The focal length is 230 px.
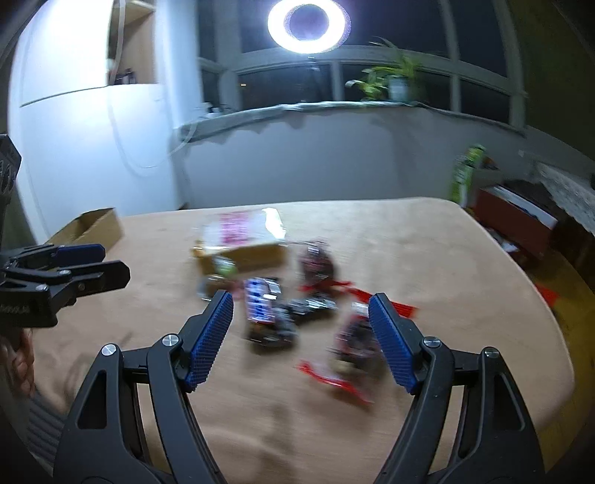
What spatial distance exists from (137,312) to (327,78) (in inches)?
61.07

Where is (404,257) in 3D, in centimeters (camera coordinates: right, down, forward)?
(12.8, 2.6, 25.3)

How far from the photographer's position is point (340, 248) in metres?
0.285

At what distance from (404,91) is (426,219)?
607 mm

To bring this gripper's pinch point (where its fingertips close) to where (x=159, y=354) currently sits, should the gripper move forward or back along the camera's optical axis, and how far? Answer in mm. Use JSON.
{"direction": "back", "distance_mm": 68}

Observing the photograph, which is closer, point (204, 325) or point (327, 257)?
point (204, 325)

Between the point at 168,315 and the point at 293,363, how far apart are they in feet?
0.459

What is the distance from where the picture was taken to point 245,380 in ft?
0.469

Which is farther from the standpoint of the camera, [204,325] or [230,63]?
[230,63]

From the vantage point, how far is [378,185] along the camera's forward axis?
31.30 inches

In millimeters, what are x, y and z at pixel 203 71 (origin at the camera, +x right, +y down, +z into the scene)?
(-533, -921, 964)

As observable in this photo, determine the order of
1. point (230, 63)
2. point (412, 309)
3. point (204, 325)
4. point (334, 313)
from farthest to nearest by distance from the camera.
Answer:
point (230, 63), point (334, 313), point (412, 309), point (204, 325)

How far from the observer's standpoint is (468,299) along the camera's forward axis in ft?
0.581

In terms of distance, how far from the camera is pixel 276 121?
71.6 cm

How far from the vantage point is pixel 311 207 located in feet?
1.296

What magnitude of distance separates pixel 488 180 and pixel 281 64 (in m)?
1.346

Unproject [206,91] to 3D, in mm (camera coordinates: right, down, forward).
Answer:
(-517, -816, 1040)

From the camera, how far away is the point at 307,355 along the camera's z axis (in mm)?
161

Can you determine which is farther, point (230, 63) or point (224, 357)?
point (230, 63)

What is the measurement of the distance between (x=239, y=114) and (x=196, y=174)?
0.297 m

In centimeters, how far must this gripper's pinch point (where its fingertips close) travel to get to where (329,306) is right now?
7.5

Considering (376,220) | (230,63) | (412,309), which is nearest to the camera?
(412,309)

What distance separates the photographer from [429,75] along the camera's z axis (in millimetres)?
1094

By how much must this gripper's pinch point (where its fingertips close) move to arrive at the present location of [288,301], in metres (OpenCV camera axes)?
(-0.010, 0.027, 0.087)

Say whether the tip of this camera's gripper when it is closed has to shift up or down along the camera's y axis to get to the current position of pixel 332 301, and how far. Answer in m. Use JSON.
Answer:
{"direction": "down", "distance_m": 0.023}

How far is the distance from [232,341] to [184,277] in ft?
0.407

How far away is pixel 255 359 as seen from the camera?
0.523 ft
